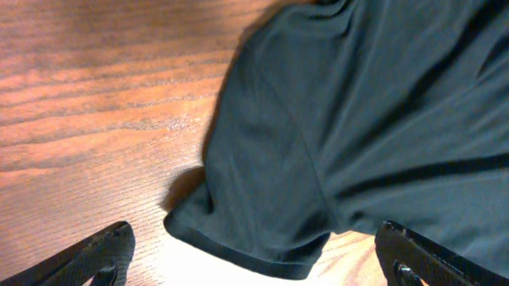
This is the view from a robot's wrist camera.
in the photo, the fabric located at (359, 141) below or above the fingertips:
above
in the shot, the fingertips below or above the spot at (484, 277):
above
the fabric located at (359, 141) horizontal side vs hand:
right
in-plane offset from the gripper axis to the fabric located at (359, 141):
4.2 inches to the right; 1.7 inches down
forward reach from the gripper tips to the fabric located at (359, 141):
6.6 inches
